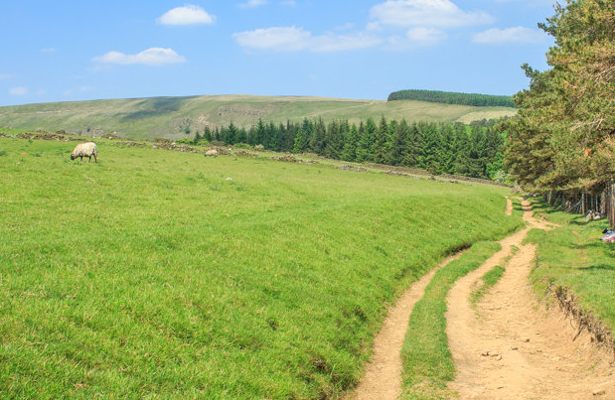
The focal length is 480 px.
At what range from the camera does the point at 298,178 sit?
51844 millimetres

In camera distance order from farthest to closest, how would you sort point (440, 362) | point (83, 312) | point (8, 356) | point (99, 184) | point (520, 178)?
1. point (520, 178)
2. point (99, 184)
3. point (440, 362)
4. point (83, 312)
5. point (8, 356)

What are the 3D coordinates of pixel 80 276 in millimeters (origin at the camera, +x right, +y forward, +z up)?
(-4580, 9996, -1547)

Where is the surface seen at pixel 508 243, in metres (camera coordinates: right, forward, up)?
(12.81, 30.49, -2.79)

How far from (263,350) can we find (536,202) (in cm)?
6448

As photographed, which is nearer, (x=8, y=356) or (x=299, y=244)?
(x=8, y=356)

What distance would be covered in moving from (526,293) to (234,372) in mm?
13098

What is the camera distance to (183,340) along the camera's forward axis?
8.84 metres

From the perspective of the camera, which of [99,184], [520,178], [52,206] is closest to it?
[52,206]

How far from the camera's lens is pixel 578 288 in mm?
13851

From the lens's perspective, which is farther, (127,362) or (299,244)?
(299,244)

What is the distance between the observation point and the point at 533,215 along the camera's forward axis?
4954cm

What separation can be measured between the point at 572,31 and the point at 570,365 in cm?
2450

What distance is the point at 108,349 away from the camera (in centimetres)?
773

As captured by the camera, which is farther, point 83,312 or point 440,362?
point 440,362

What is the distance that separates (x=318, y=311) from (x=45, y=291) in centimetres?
612

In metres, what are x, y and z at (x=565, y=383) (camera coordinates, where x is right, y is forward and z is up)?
(5.46, 10.09, -3.88)

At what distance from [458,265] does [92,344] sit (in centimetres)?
1712

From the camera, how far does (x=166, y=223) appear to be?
1789 centimetres

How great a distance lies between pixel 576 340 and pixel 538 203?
186ft

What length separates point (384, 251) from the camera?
20.6 m

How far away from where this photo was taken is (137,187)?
2574 centimetres

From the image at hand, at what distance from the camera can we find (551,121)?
23090mm
